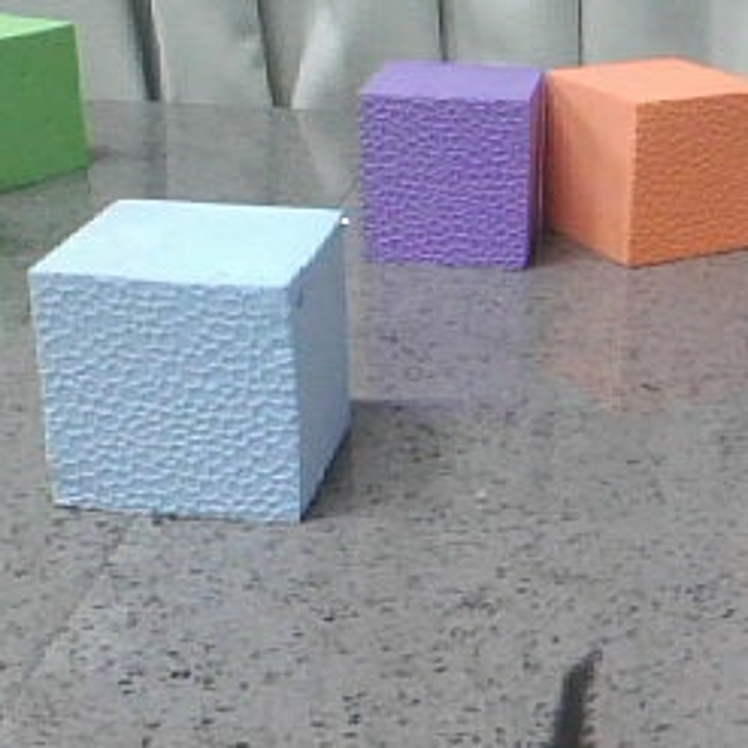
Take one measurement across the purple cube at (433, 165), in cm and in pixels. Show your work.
Physical size ≈ 6.2 cm
Endpoints: (361, 165), (537, 165)
Size in the image = 537 - 361 = 176 px
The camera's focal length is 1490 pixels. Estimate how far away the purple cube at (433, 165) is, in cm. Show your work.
Depth = focal length * physical size / size in the image = 1490 * 6.2 / 176 = 52.5 cm
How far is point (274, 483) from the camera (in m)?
0.350
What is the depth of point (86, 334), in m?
0.339
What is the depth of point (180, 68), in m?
0.763
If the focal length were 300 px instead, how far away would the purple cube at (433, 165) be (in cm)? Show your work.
Depth = focal length * physical size / size in the image = 300 * 6.2 / 176 = 10.6 cm
